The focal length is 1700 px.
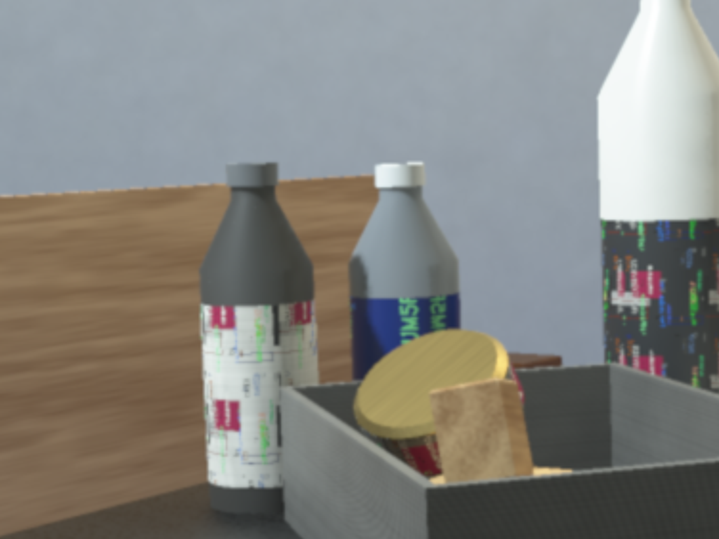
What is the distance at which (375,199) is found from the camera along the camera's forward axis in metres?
1.598

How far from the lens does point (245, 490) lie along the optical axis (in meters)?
0.972

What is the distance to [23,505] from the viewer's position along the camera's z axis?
1.273m

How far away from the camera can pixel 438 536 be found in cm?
65.8

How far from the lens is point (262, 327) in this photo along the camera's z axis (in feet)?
3.161

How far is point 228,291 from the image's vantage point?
965 millimetres

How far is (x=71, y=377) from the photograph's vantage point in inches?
51.48

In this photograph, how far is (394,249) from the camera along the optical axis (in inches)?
39.75
